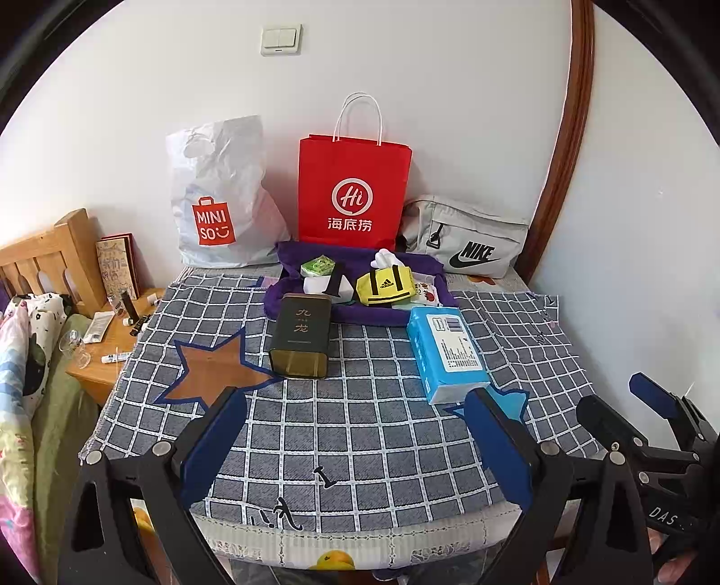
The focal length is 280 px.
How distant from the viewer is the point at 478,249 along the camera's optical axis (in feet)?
2.036

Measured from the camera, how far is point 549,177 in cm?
62.2

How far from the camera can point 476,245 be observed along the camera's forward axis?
61.7cm

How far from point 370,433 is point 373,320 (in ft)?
0.668

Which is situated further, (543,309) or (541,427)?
(543,309)

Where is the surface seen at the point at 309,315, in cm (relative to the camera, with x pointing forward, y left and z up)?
(40.6, 6.8, -0.3)

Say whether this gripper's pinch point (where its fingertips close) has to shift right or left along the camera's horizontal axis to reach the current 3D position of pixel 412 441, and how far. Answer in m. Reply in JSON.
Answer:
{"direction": "right", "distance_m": 0.077}

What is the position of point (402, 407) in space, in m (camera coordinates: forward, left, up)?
(0.375, -0.066, -0.134)

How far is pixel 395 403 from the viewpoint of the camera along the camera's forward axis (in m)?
0.379

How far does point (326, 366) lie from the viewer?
381 millimetres

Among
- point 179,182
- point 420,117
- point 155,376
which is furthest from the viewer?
point 420,117

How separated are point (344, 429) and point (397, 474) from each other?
0.092 m

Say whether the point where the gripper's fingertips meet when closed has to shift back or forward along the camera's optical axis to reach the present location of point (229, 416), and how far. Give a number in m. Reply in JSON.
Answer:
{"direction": "back", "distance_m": 0.038}

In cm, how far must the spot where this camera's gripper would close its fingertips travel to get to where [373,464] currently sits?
23.7

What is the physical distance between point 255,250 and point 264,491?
452 mm

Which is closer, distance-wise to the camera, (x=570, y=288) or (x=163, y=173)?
(x=163, y=173)

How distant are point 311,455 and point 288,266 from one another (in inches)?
13.98

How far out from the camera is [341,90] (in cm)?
47.7

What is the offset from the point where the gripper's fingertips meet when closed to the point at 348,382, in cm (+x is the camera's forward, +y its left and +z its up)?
(26.9, 1.0, -6.7)

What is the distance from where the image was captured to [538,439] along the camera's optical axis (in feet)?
1.105

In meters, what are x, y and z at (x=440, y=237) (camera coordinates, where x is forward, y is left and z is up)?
(0.619, -0.201, 0.179)

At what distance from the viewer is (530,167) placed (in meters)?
0.615

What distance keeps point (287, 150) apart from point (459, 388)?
0.614 m

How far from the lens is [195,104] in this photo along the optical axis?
1.435 ft

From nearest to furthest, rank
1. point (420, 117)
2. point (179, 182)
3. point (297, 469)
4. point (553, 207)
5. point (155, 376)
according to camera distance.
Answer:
point (297, 469)
point (155, 376)
point (179, 182)
point (420, 117)
point (553, 207)

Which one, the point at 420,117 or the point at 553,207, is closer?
the point at 420,117

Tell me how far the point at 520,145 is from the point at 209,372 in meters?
0.911
